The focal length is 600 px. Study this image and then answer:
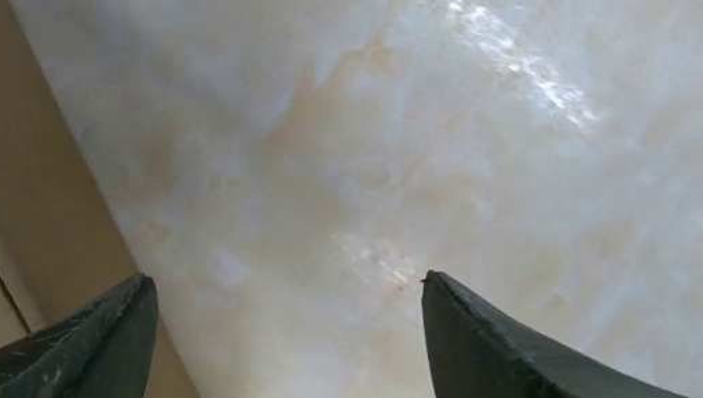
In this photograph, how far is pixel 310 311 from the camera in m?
0.207

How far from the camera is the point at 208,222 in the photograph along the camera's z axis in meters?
0.194

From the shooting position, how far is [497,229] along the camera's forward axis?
0.662 ft

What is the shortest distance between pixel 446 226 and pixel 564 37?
0.068 meters

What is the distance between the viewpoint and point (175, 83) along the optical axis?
180 mm

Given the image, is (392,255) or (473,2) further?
(392,255)

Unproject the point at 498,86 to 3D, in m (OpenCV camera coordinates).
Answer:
(0.045, -0.035, 0.187)

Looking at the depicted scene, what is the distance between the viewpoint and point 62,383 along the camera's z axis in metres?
0.085

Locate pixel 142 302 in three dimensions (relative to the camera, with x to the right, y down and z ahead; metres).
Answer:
(-0.046, 0.022, 0.126)

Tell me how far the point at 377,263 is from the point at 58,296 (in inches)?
3.97

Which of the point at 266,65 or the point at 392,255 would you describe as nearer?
the point at 266,65

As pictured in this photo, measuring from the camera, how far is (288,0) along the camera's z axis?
17.5cm

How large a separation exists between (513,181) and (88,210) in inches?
5.30

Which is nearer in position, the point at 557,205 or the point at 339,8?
the point at 339,8

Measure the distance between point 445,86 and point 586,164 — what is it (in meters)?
0.054

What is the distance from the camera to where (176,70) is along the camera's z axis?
7.03 inches

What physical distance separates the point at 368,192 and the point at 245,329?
0.215 ft

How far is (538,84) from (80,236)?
0.475ft

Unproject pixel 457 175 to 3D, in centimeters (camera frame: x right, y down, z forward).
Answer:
(3.4, -0.8, 19.5)

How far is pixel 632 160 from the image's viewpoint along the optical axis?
198 millimetres

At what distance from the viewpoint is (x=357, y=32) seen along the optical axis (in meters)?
0.179
